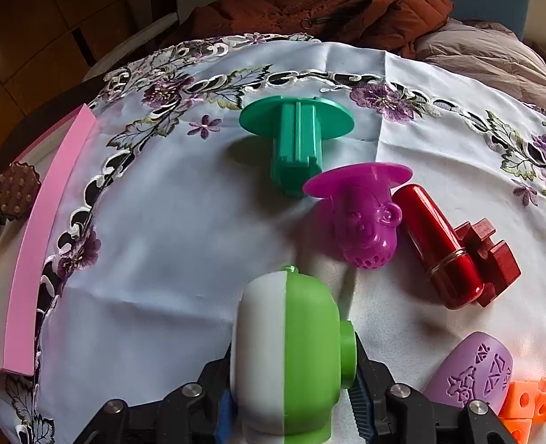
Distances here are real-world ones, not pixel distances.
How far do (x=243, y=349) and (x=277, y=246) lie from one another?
75mm

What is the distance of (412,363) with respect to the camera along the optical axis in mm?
105

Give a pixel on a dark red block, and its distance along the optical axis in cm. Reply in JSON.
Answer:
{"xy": [494, 255], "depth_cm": 9.9}

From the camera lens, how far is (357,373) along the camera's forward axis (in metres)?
0.080

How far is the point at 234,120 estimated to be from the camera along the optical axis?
0.210 meters

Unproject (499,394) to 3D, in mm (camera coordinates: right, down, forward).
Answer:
(100, 71, 68)

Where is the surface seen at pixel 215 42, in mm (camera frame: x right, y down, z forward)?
(-84, -256, 313)

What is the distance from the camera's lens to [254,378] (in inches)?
2.79

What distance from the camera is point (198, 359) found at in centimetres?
11.7

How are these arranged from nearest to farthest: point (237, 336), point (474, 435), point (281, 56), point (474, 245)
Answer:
point (474, 435) → point (237, 336) → point (474, 245) → point (281, 56)

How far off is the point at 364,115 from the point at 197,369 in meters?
0.212

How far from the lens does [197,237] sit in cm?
15.5

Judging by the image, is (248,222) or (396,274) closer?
(396,274)

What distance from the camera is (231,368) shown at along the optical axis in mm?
79

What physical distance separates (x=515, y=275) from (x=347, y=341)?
99 mm

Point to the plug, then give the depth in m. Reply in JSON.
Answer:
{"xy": [288, 356], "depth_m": 0.072}

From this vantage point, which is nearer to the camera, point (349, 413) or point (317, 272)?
point (349, 413)

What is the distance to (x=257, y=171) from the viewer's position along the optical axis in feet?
0.580

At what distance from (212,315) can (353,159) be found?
0.434 ft
